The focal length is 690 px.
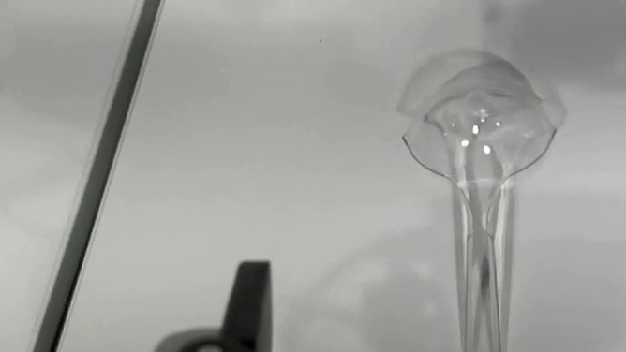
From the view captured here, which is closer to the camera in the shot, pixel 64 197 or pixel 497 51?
pixel 497 51

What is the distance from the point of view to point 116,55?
13.35 inches

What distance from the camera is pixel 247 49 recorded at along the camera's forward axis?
324mm

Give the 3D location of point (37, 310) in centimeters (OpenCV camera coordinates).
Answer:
(-16.0, 7.9, 40.0)

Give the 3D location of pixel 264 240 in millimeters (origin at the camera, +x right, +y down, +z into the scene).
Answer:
(-25, 33, 353)

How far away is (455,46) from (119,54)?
0.160 meters

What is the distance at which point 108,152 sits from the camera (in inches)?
14.07

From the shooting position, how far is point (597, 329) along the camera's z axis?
330mm

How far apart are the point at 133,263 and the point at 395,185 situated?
0.152 metres

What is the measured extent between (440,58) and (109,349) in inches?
9.85

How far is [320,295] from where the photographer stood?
1.169 feet

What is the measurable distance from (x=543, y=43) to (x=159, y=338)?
0.831ft

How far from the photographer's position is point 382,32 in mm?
309

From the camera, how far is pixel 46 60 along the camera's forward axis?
13.71 inches

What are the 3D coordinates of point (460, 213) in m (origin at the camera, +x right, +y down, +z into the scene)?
(0.070, 0.018, 0.326)

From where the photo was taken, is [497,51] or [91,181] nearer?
[497,51]

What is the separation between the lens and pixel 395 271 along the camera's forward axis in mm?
343

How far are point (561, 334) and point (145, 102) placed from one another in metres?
0.236

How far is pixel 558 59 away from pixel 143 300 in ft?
0.813

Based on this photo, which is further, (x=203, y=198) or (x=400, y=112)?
(x=203, y=198)

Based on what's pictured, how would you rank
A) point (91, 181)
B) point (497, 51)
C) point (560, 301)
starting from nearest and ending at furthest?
point (497, 51), point (560, 301), point (91, 181)

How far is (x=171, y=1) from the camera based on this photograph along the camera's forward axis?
32.5cm

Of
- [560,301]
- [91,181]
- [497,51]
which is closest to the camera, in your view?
[497,51]
